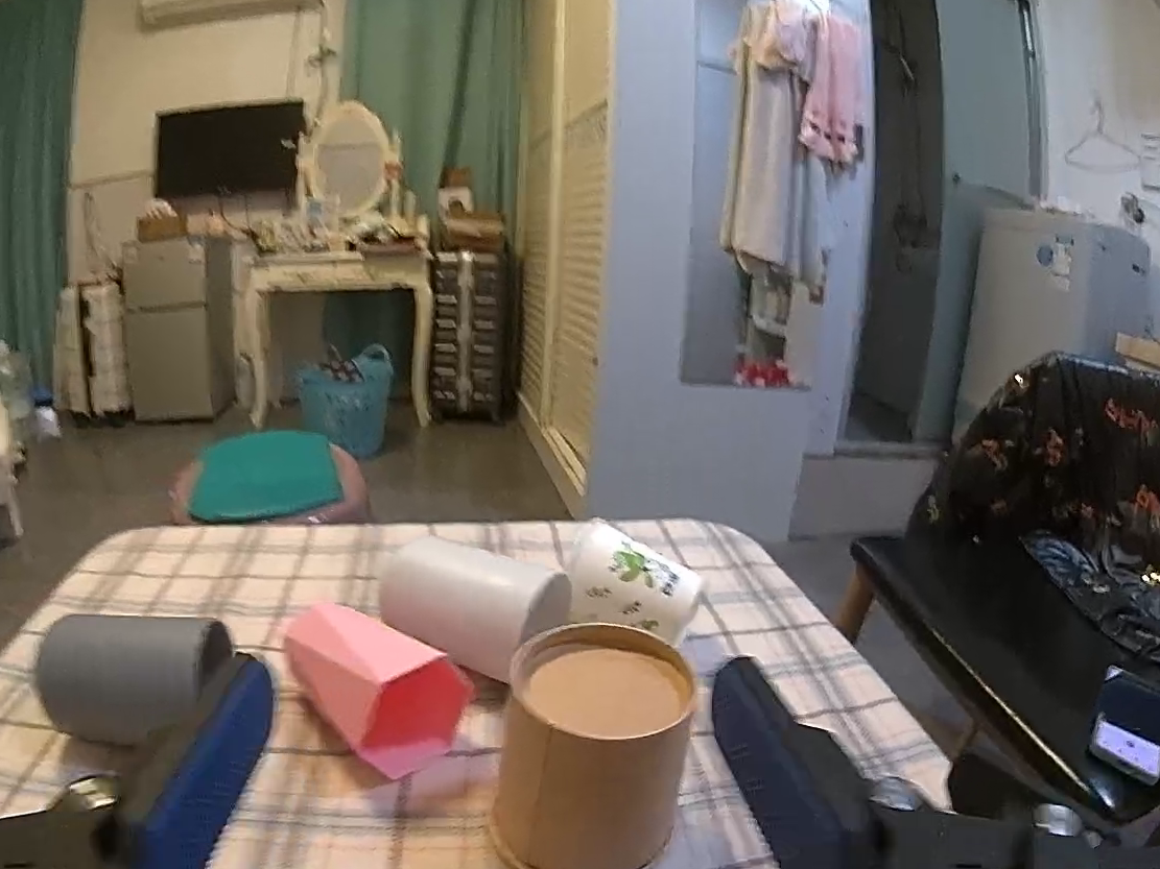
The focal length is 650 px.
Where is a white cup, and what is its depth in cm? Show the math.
Pixel: (620, 584)
Edges: (567, 567), (701, 596)
Size in pixels = sqrt((701 - 567)^2 + (596 - 567)^2) = 137 px
Actual size ≈ 8.4 cm
Depth = focal length * actual size / size in pixels = 650 * 8.4 / 137 = 39.9 cm
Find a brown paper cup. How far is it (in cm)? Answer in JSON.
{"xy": [586, 805], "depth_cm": 22.0}
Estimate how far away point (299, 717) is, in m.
0.331
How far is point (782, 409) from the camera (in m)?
1.548
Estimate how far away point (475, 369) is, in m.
2.591
